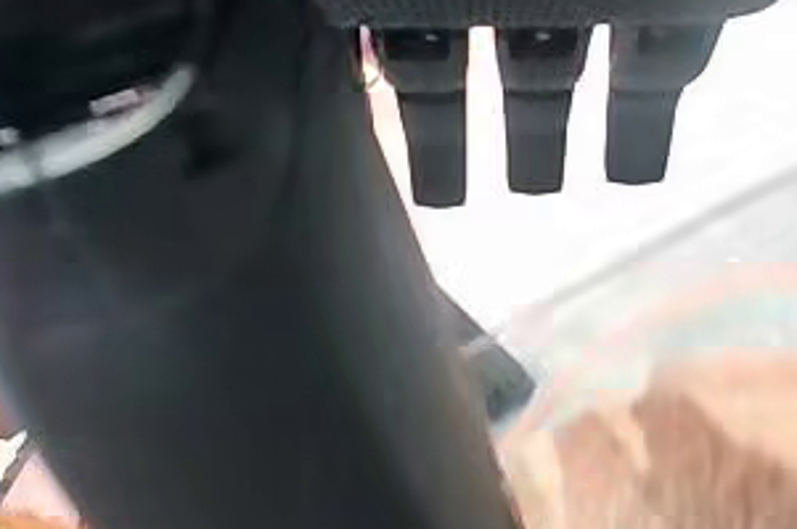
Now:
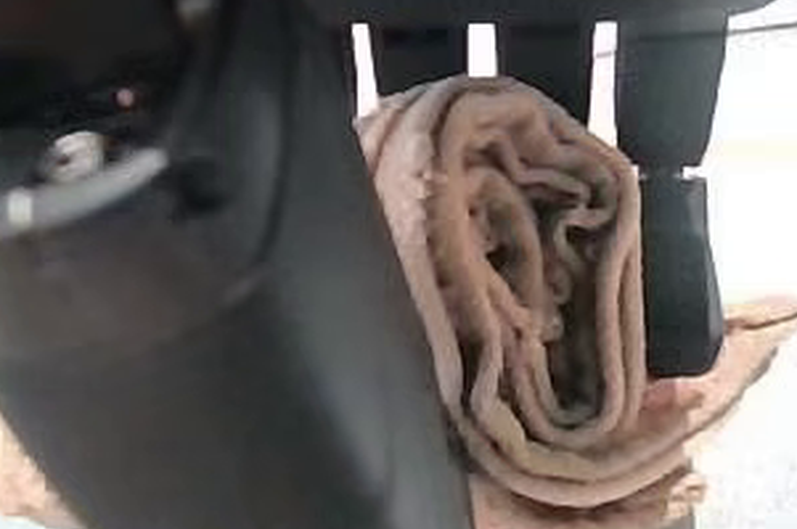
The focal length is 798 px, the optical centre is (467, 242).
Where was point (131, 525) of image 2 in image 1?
on the gripper
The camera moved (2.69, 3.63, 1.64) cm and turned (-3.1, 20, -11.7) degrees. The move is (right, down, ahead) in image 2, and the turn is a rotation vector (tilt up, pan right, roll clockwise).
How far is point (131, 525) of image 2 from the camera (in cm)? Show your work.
Match in image 1: it moves with the camera, so can't triangulate
Depth ≈ 6.5 cm
